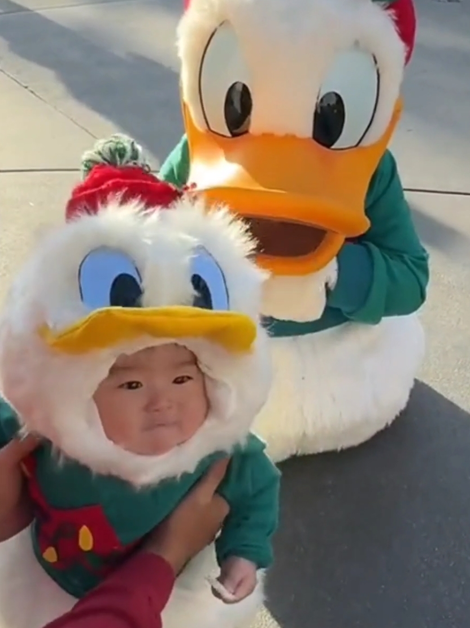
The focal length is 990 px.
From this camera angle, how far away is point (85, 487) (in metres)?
0.93

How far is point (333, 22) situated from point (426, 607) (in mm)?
741

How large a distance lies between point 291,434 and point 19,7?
290 centimetres

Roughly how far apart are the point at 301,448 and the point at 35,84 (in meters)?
1.91

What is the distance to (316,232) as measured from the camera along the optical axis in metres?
1.24

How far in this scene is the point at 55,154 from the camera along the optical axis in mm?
2538

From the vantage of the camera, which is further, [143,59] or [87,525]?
[143,59]

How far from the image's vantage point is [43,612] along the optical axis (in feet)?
3.29

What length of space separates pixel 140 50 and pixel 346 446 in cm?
221

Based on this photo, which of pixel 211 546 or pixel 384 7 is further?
pixel 384 7

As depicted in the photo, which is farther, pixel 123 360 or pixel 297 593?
pixel 297 593

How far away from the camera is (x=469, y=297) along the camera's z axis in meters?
1.93

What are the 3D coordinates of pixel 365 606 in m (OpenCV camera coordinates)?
(0.17, 0.37, 1.27)

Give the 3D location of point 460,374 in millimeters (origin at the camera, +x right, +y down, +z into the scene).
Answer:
(390, 104, 1713)

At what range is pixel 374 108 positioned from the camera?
1264 mm

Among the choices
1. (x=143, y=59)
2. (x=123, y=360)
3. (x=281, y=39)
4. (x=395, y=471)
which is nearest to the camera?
(x=123, y=360)

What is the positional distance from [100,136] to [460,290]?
1144 millimetres

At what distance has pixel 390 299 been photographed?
139cm

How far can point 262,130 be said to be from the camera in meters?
1.24

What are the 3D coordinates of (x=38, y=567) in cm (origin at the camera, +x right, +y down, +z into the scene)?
(-20, 26, 100)

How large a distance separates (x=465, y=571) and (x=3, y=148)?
174 cm

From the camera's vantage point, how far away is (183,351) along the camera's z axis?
86cm

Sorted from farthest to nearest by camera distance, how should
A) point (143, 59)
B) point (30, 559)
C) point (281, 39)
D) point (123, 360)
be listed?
point (143, 59) > point (281, 39) > point (30, 559) > point (123, 360)
